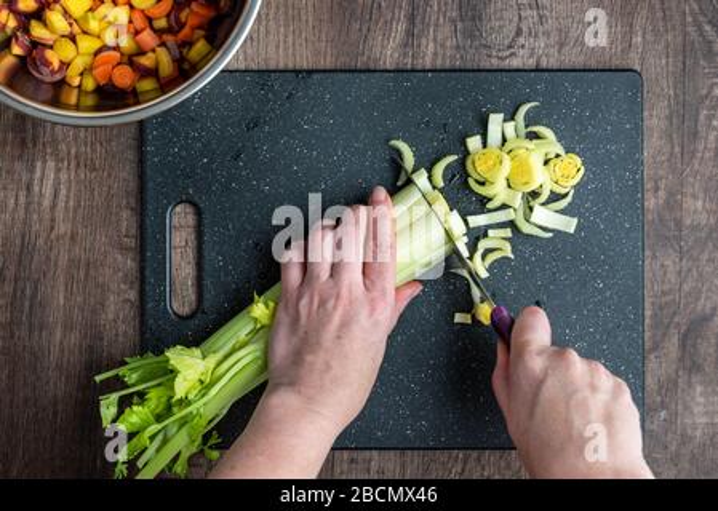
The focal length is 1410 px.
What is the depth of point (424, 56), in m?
1.044
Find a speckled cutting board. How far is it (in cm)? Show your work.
Pixel: (344, 163)
Edge pixels: (143, 178), (642, 264)
Apparent size = √((642 − 143)² + (264 − 178)²) = 506 px
Real size ≈ 37.4 cm
Depth = focal length × real size / apparent size = 1410 × 37.4 / 506 = 104.2 cm
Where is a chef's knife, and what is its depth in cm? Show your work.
Pixel: (467, 267)
Edge pixels: (405, 170), (510, 342)
Apparent size = √((510 − 405)² + (342 − 170)²) = 202 px
Real size ≈ 14.6 cm
Depth = focal length × real size / apparent size = 1410 × 14.6 / 202 = 101.9 cm
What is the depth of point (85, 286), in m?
1.047
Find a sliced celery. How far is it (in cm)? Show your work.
Pixel: (491, 217)
Edge pixels: (467, 222), (515, 213)
Apparent size = √((515 − 467)² + (222 − 213)²) = 49 px
Real size ≈ 3.6 cm
Depth = focal length × real size / apparent size = 1410 × 3.6 / 49 = 103.6 cm
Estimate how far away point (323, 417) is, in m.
1.009
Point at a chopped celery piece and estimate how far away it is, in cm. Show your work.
Pixel: (554, 219)
Edge pixels: (531, 214), (576, 225)
Apparent size = √((576 − 531)² + (225 − 214)²) = 46 px
Real size ≈ 3.4 cm
Depth = focal length × real size / apparent size = 1410 × 3.4 / 46 = 104.2 cm
